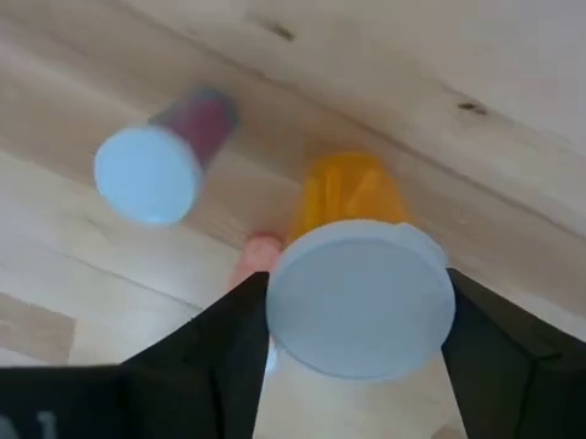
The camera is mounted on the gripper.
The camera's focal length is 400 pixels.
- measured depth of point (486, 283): 0.19 meters
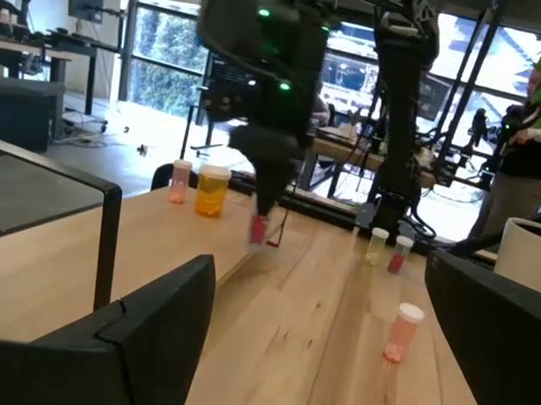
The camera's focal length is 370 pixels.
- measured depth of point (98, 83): 3.91 meters
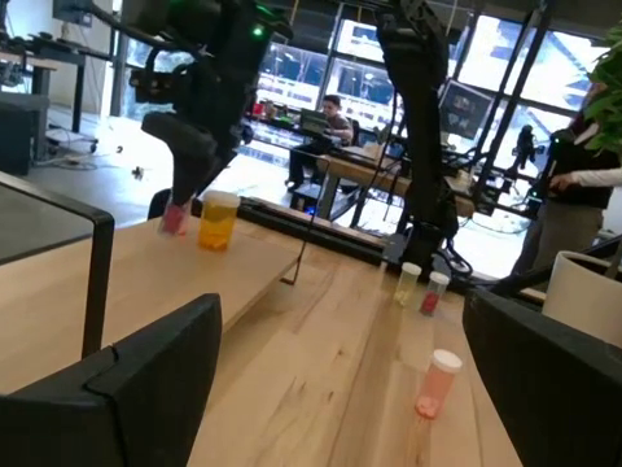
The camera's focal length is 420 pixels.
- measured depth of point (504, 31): 3.24 meters
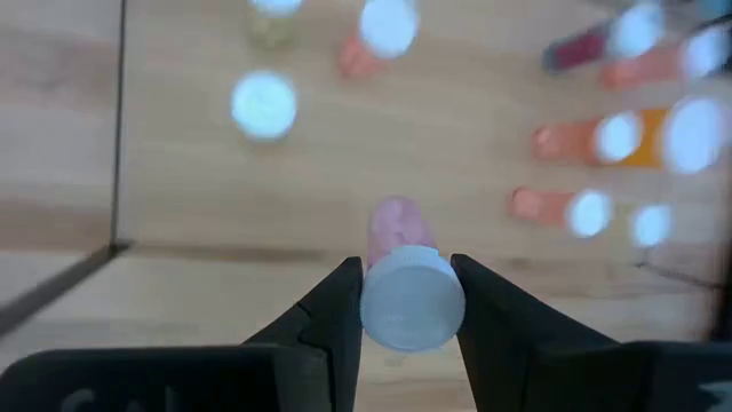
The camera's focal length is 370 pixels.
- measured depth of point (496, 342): 0.07 meters
